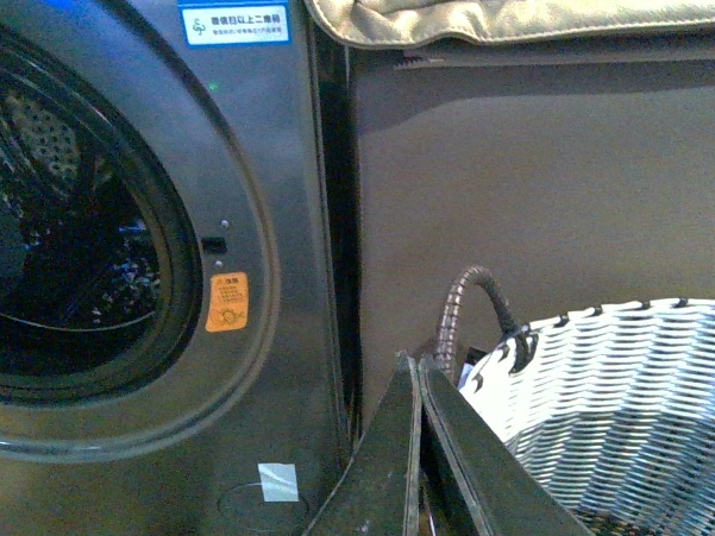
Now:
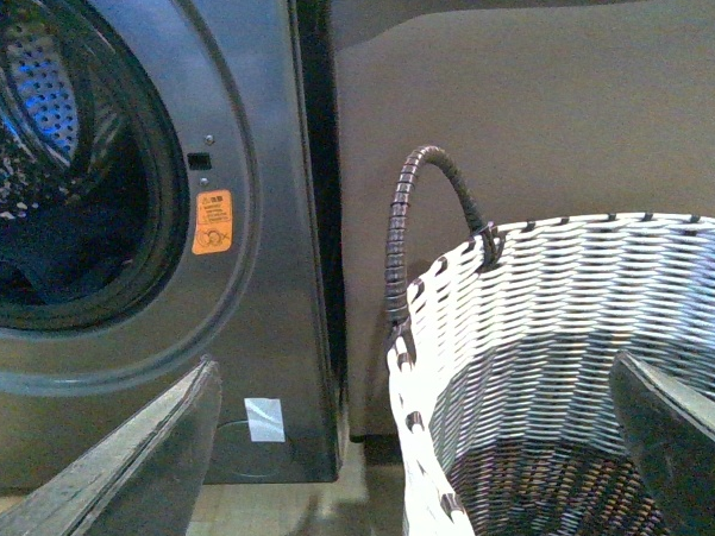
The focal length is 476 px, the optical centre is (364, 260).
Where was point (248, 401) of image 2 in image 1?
[261, 466]
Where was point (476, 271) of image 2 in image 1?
[508, 372]
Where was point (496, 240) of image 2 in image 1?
[529, 340]
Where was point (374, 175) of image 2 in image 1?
[397, 254]
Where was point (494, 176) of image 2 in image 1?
[522, 256]
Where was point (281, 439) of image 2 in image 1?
[294, 499]
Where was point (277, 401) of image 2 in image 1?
[292, 465]
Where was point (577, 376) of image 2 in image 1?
[600, 450]
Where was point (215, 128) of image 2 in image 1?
[231, 214]
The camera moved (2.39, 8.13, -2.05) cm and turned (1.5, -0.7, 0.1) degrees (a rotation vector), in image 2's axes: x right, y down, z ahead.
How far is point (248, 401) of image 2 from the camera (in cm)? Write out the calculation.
In image 1: (261, 466)
Lens distortion: small
Without the rotation = (261, 466) rotated by (-1.5, 0.7, -0.1) degrees = (266, 481)
Parallax in y = 481 - 401 = 80 px
Pixels from centre = 481 - 260 = 221 px
Depth = (focal length * move down - pixels from centre * move ahead) / parallax = (476 * 8.13 - 221 * (-2.05)) / 80 = (3869.88 - (-453.05)) / 80 = 4322.93 / 80 = 54.0 cm
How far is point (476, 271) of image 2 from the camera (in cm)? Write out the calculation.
In image 1: (508, 372)
Lens distortion: small
Without the rotation = (508, 372) rotated by (-1.5, 0.7, -0.1) degrees = (516, 385)
Parallax in y = 385 - 271 = 114 px
Pixels from centre = 385 - 260 = 125 px
Depth = (focal length * move down - pixels from centre * move ahead) / parallax = (476 * 8.13 - 125 * (-2.05)) / 114 = (3869.88 - (-256.25)) / 114 = 4126.13 / 114 = 36.2 cm
